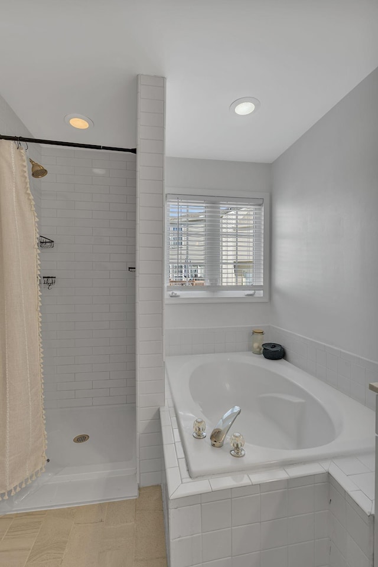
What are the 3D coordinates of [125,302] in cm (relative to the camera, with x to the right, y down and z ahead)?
(-59, 18, 256)

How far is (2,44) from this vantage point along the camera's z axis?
1.33 meters

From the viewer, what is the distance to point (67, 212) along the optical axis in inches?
96.2

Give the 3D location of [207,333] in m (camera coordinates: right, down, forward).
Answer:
(0.17, 0.47, 2.58)

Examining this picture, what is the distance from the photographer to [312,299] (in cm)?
206

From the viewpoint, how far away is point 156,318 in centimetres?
157

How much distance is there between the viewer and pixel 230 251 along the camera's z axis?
266 centimetres

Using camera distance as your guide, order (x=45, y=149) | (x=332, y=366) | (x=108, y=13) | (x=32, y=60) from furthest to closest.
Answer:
1. (x=45, y=149)
2. (x=332, y=366)
3. (x=32, y=60)
4. (x=108, y=13)

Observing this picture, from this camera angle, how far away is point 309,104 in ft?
5.93

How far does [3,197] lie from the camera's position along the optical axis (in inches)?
52.7

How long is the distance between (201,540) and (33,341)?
1.16 metres

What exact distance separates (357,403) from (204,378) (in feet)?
3.56

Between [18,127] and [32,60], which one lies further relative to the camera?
[18,127]

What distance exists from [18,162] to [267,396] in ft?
7.31

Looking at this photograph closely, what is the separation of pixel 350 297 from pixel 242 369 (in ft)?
3.52

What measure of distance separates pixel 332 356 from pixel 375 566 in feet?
3.61

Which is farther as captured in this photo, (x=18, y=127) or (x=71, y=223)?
(x=71, y=223)

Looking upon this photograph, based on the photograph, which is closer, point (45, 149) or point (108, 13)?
point (108, 13)

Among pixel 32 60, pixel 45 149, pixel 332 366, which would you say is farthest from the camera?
pixel 45 149

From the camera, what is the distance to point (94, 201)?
2.50 meters

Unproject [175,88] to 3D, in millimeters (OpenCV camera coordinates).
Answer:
(-84, -1178, 1653)

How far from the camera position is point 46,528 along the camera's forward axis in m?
1.33

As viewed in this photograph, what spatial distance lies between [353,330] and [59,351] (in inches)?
91.2
